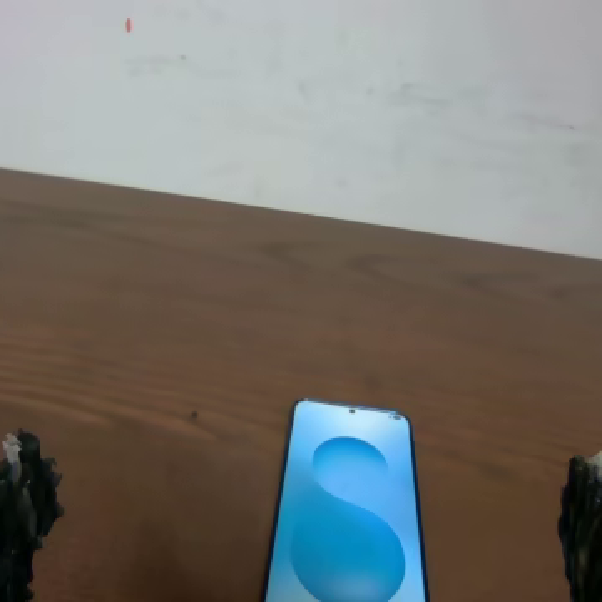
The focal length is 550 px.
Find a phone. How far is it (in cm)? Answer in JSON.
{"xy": [346, 535], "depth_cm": 26.6}
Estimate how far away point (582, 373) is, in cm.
42.5
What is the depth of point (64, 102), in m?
0.559
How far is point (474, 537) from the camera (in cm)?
28.5
